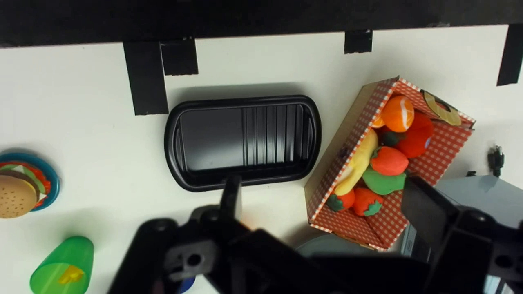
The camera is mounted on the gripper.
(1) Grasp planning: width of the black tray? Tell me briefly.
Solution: I'd estimate 15 cm.
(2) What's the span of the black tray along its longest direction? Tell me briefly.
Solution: That's around 26 cm.
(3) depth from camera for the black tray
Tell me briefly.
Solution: 51 cm, roughly.
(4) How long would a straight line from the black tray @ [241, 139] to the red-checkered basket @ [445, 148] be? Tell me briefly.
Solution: Just about 35 cm.
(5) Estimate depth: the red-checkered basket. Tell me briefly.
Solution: 51 cm.
